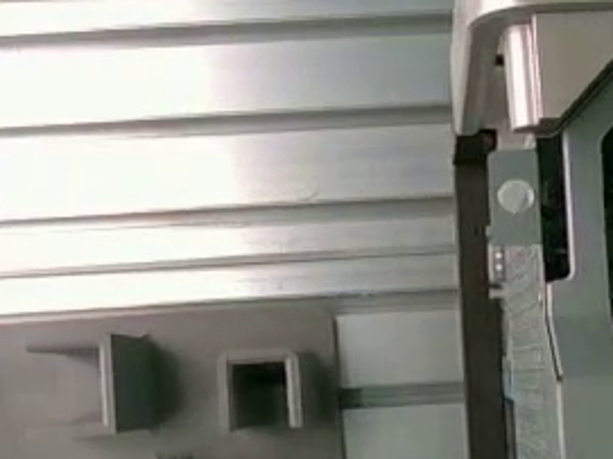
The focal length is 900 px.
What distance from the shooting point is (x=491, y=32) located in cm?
23.2

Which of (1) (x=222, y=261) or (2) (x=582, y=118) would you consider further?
(1) (x=222, y=261)

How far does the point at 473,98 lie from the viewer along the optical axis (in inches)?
11.28

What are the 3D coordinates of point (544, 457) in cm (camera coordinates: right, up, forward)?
(6.5, -6.3, 23.7)

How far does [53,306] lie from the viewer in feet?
1.304

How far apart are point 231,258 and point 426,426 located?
10.9 cm

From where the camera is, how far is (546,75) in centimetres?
21.7

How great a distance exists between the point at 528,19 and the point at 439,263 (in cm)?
17.2

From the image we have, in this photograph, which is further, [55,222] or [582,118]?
[55,222]

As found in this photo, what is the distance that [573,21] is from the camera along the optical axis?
21.7 cm

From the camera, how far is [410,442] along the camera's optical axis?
0.369 meters

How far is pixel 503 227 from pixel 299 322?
0.549ft

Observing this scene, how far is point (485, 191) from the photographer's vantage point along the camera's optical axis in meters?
0.361

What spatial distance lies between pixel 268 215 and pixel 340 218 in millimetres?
31

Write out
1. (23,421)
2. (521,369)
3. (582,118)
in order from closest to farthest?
(582,118) < (521,369) < (23,421)

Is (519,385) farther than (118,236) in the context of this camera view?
No

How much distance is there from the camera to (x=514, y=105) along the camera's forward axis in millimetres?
226

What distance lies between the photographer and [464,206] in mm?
364

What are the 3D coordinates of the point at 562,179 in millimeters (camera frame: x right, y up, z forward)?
(65, 13, 226)

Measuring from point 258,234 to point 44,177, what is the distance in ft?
0.311

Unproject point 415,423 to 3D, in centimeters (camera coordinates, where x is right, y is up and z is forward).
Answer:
(4.6, -8.2, 37.0)

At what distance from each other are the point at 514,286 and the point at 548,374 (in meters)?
0.083

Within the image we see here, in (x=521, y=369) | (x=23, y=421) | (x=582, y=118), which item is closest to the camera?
(x=582, y=118)
